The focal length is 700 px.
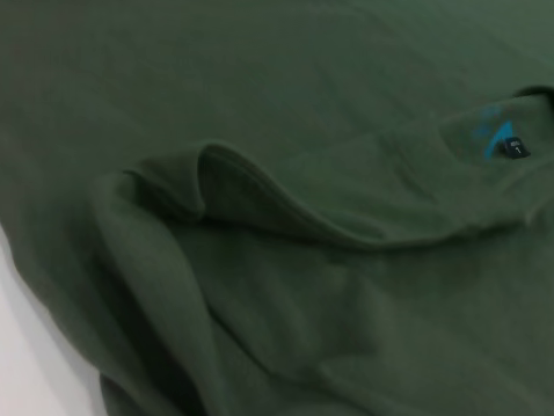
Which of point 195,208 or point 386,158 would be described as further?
point 386,158

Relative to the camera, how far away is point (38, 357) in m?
0.222

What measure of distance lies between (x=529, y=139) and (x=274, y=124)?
152 millimetres

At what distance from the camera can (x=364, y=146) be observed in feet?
1.124

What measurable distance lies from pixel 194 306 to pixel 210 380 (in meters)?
0.026

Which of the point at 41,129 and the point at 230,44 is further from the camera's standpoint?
the point at 230,44

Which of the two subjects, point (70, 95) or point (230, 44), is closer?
point (70, 95)

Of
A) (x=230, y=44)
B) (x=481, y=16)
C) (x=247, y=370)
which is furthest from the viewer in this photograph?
(x=481, y=16)

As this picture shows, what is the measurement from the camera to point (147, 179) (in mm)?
251

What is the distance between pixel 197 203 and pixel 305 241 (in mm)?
50

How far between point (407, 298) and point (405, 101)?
14.7 centimetres

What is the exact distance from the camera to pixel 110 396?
217 millimetres

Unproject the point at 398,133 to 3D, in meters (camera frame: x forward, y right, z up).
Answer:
(0.360, 0.062, 0.038)

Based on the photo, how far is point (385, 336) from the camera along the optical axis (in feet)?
0.844

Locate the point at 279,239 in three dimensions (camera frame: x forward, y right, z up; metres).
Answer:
(0.279, 0.001, -0.012)

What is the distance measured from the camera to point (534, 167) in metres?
0.373

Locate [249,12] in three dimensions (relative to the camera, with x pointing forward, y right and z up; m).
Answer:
(0.411, -0.016, 0.115)

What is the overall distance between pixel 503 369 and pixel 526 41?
0.300 metres

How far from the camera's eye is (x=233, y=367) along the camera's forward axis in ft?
0.760

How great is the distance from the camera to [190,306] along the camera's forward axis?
23.8cm

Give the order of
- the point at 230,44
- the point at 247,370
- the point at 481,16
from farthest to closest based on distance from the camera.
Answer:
the point at 481,16 > the point at 230,44 > the point at 247,370

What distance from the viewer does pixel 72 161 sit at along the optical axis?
0.282m

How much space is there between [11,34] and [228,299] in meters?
0.176
